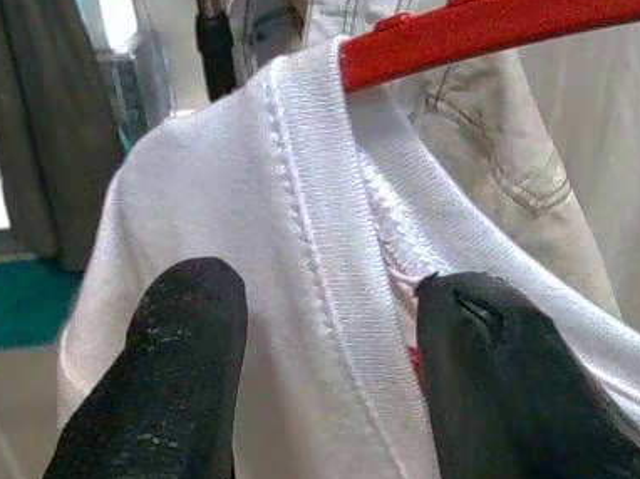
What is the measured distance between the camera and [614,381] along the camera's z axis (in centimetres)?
10.9

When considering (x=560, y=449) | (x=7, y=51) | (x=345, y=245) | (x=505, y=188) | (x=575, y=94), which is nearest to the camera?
(x=560, y=449)

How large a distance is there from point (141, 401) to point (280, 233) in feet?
0.159

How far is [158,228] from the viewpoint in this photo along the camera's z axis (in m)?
0.123

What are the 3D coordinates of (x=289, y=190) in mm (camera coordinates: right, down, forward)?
(-5, -8, 108)

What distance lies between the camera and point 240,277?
0.107m

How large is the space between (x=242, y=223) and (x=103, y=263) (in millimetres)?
35

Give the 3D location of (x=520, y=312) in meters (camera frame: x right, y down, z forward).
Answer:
(0.025, 0.009, 0.086)

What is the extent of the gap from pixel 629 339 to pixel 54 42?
1349 millimetres

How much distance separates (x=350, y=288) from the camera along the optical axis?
10.6 centimetres

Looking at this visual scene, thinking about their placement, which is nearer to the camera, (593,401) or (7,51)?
(593,401)

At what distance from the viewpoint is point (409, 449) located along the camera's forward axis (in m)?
0.105

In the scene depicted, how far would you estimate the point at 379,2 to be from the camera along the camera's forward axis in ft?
1.578

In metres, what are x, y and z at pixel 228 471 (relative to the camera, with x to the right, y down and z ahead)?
(-0.010, 0.025, 0.073)

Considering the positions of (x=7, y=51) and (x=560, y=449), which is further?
(x=7, y=51)

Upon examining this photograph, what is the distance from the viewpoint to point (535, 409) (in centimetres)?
6.8

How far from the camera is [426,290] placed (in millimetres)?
101

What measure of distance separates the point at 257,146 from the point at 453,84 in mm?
405

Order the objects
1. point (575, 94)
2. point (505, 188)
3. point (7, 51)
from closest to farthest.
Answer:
point (505, 188) < point (575, 94) < point (7, 51)

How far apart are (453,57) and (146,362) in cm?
5.9

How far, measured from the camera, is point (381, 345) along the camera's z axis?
105mm

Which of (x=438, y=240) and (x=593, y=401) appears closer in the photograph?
(x=593, y=401)

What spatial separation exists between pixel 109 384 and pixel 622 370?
8.0 cm
